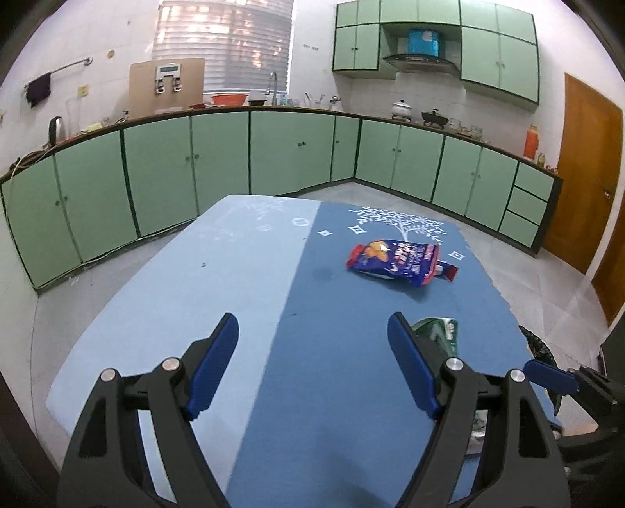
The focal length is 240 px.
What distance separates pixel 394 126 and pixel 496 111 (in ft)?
3.997

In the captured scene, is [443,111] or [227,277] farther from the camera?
[443,111]

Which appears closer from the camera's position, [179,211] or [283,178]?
[179,211]

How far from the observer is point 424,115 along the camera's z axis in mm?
1973

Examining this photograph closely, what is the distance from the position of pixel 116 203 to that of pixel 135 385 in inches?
58.53

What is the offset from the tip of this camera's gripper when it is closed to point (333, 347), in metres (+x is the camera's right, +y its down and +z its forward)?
(0.018, 0.053, 0.088)

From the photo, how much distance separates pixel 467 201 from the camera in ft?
6.093

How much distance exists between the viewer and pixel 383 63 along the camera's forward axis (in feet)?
6.387

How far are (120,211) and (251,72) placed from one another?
169.0 centimetres

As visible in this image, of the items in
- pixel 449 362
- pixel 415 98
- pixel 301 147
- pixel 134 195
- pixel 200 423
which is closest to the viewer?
pixel 449 362

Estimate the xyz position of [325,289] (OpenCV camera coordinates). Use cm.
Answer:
(1.3, 4.1, 29.1)

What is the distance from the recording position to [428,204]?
2157 millimetres

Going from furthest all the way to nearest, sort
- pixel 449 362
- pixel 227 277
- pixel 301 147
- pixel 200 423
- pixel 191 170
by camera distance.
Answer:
pixel 301 147, pixel 191 170, pixel 227 277, pixel 200 423, pixel 449 362

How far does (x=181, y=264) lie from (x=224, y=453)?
0.264 m

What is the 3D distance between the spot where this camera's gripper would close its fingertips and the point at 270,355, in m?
0.102

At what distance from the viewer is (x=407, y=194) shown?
2288mm

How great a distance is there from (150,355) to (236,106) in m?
1.627

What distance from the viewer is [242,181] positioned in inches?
64.53

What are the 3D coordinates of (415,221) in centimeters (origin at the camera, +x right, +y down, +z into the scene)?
(21.7, -7.6, 48.4)

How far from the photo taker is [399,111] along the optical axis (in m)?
2.137

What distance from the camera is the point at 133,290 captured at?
252mm

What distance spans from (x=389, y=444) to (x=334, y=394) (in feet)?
0.209

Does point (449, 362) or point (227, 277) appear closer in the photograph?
point (449, 362)

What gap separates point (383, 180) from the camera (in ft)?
7.903

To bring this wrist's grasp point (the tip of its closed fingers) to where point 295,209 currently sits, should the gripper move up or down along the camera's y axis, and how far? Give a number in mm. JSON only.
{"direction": "up", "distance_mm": 131}

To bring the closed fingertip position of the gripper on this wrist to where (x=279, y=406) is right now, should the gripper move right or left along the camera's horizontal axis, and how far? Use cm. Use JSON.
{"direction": "left", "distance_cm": 2.8}

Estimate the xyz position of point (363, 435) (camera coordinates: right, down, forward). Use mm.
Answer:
(37, 136, 143)
